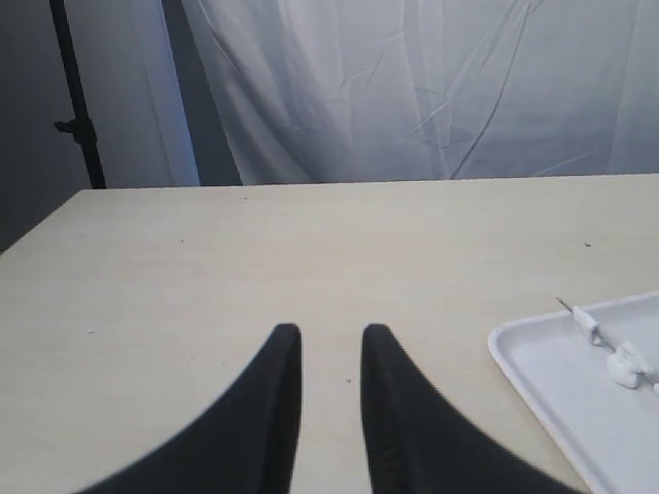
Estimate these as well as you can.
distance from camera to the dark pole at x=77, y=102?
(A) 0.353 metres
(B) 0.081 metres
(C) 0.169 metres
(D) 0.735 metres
D
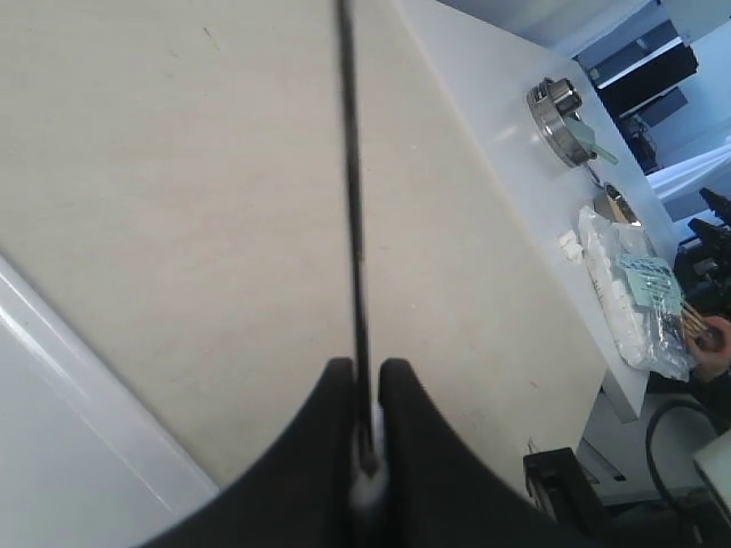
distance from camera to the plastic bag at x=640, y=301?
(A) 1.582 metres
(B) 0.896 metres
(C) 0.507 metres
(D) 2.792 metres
B
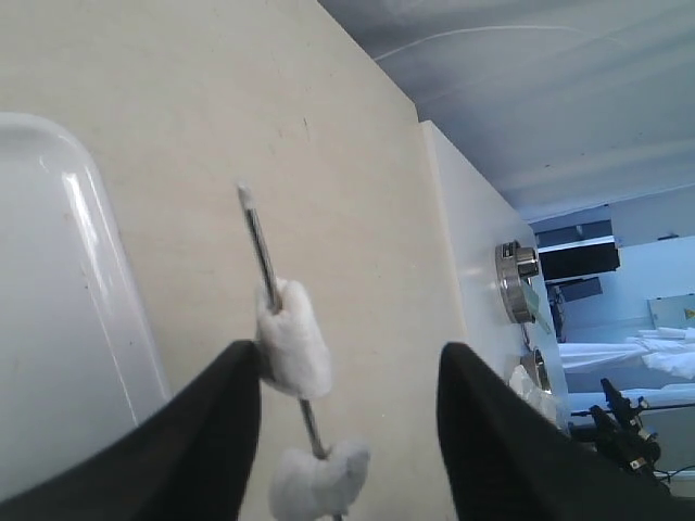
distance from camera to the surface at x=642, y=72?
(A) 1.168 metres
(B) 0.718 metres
A
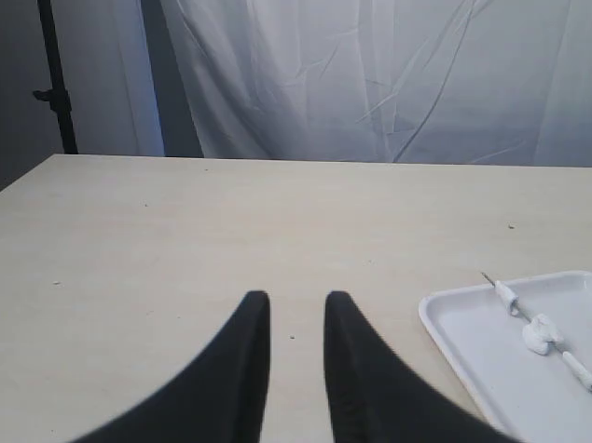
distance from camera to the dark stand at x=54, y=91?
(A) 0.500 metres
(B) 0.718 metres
B
